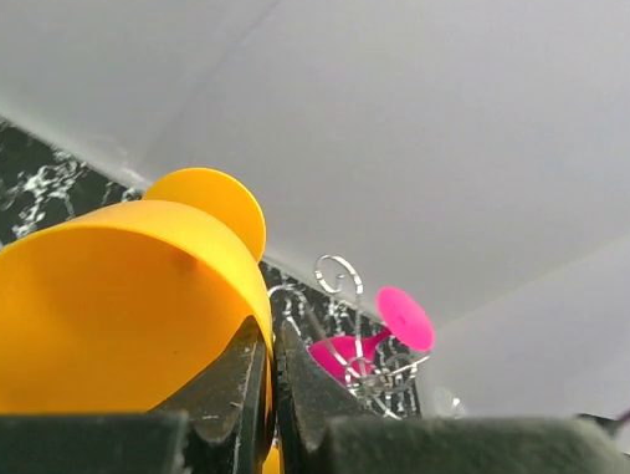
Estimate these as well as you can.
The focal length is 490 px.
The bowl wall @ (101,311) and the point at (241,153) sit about 26.2 in from each other.
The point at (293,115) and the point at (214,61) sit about 5.7 in from each other.
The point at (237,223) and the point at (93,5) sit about 20.5 in from each other.
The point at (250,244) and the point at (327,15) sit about 19.8 in from each other.
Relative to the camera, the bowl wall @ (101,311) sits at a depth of 6.5 in.
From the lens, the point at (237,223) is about 10.4 in away.
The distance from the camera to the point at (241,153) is 31.8 in.
